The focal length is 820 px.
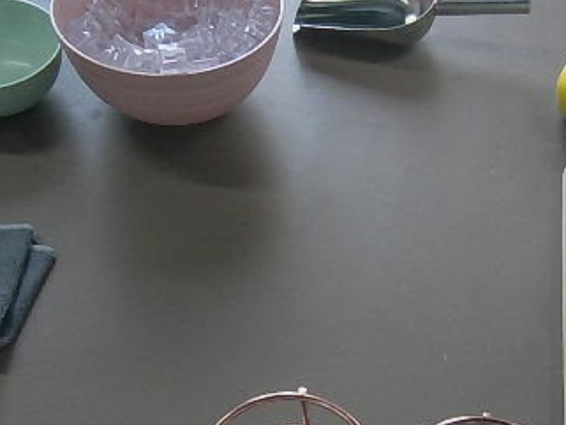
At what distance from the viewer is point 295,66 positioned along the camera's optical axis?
83.0cm

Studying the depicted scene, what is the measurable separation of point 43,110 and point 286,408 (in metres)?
0.38

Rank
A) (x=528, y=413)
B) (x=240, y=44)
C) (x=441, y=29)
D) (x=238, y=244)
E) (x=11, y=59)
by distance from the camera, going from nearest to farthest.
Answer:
(x=528, y=413)
(x=238, y=244)
(x=240, y=44)
(x=11, y=59)
(x=441, y=29)

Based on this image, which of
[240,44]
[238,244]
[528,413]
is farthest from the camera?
[240,44]

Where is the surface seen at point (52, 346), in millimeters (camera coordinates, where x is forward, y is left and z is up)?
(604, 168, -98)

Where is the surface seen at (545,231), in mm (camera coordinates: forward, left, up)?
(684, -222, -16)

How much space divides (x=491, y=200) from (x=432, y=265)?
9.5 centimetres

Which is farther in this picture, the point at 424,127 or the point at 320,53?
the point at 320,53

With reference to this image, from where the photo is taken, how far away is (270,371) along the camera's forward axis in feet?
1.93

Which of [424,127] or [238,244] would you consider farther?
[424,127]

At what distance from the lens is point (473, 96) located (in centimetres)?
80.4

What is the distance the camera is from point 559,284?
64.6cm

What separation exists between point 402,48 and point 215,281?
1.149ft

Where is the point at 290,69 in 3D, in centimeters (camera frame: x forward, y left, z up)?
(82.6, -0.8, 13.9)

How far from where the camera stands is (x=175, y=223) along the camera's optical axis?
0.69m

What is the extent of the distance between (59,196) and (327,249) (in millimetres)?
230

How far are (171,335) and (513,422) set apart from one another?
0.843 feet

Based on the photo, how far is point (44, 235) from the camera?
67.7 cm

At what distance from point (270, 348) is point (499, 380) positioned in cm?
17.1

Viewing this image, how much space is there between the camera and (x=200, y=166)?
73.3 centimetres

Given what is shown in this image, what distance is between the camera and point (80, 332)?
0.61 m

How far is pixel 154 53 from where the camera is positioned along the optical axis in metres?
0.75

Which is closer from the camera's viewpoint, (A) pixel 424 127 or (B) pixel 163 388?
(B) pixel 163 388
